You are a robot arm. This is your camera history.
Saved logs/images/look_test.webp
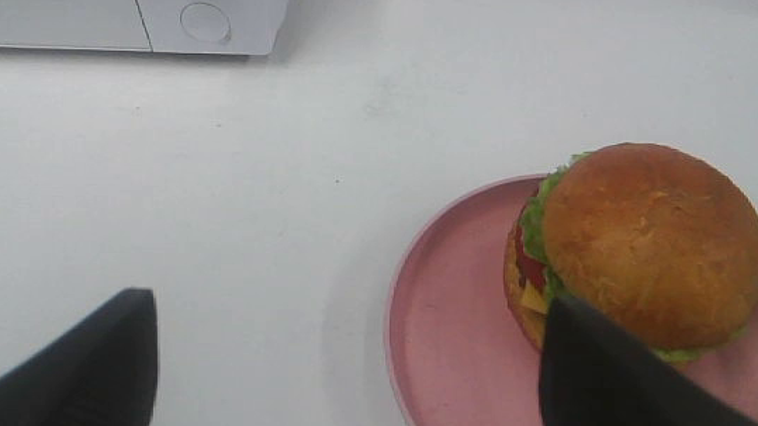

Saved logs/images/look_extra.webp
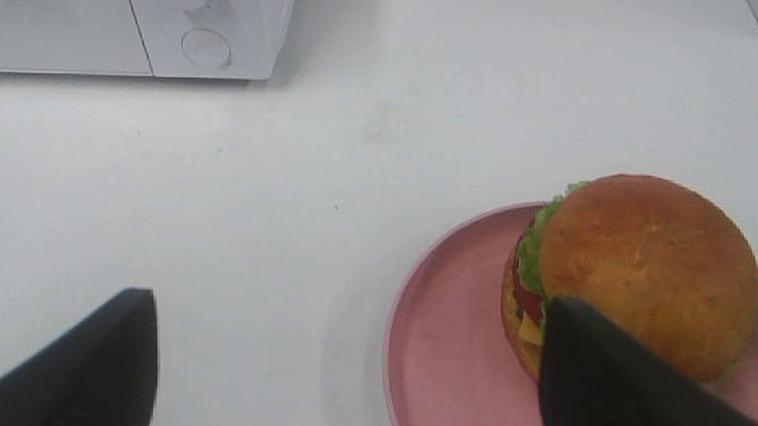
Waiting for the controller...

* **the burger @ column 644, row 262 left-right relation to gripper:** Right
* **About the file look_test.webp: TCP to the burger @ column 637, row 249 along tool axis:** 0.17 m
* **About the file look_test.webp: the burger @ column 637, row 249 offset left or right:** 0.13 m to the right
